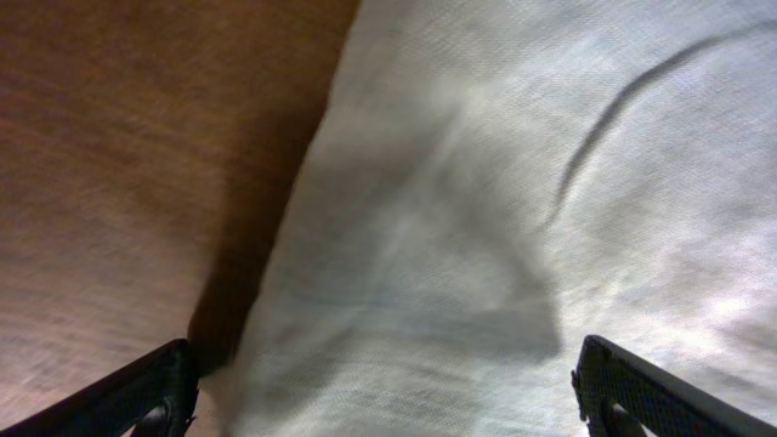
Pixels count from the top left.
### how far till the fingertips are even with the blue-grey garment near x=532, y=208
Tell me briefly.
About 0.022 m.

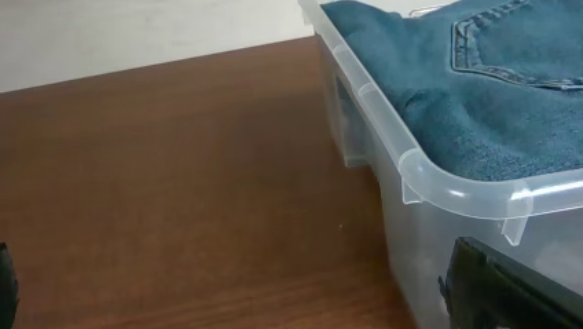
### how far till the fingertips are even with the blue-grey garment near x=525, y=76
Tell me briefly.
About 0.175 m.

